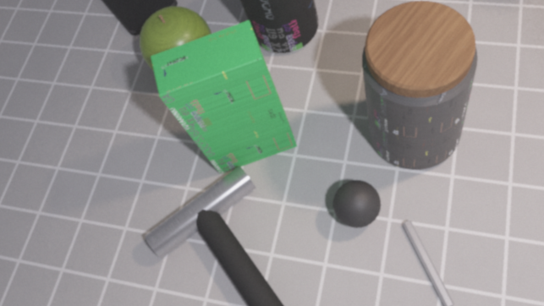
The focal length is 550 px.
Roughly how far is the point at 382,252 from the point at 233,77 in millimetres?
207

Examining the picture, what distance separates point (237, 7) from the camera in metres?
0.639

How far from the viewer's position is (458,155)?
0.508 m

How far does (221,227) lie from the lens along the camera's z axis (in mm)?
503

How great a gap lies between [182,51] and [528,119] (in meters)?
0.327

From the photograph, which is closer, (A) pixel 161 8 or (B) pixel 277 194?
(B) pixel 277 194

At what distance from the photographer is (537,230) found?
46.6cm

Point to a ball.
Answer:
(356, 204)

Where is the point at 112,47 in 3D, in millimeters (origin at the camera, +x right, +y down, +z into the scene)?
(-188, -125, 652)

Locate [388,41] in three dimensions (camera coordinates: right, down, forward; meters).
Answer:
(0.087, -0.083, 0.401)

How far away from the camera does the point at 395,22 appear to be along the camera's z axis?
16.02 inches

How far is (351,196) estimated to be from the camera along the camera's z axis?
18.47 inches

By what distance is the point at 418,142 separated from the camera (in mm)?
451

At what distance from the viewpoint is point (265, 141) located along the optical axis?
20.43 inches

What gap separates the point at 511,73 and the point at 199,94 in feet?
1.032

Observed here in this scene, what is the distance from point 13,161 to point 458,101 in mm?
475
